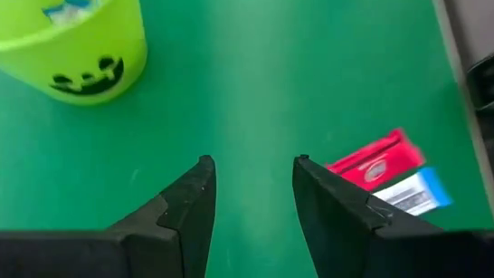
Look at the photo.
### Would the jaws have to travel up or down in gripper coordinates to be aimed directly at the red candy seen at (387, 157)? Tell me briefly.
It's down in the gripper's frame.

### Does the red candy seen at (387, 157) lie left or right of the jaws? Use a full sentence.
In the photo, the red candy seen at (387, 157) is found to the right of the gripper.

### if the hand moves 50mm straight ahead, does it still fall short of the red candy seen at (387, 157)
yep

